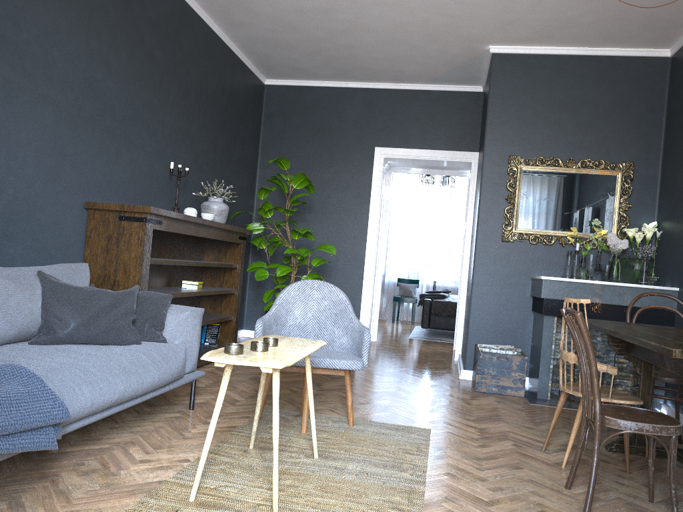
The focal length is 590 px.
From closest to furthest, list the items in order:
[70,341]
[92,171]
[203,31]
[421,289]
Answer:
[70,341] < [92,171] < [203,31] < [421,289]

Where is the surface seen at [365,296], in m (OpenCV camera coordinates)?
(0.26, 0.35, 6.61)

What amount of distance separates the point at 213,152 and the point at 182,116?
2.33ft

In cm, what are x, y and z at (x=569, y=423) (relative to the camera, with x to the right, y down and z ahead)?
(152, 105, 395)

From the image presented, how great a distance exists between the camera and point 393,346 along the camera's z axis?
7183mm

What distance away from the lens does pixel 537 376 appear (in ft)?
15.5

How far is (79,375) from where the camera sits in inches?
92.4

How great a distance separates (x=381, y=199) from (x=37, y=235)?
4.65 meters

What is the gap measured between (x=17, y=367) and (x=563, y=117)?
15.5ft

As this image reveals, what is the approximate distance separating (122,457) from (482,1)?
396 cm

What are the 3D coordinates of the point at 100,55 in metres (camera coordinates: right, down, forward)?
(-1.53, -1.33, 3.75)

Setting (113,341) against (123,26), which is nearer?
(113,341)

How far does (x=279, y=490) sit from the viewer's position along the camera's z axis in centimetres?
233

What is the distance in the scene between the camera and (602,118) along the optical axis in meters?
5.16

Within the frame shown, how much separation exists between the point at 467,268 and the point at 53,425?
16.4ft

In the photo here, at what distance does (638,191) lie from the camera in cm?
510

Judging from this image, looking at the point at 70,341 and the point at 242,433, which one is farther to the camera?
the point at 242,433

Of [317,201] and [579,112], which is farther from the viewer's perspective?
[317,201]

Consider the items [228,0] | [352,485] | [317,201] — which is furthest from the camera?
[317,201]

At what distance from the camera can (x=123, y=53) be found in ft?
13.1

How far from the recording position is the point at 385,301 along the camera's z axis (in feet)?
36.6

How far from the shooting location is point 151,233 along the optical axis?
373cm

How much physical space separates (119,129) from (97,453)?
2.31m
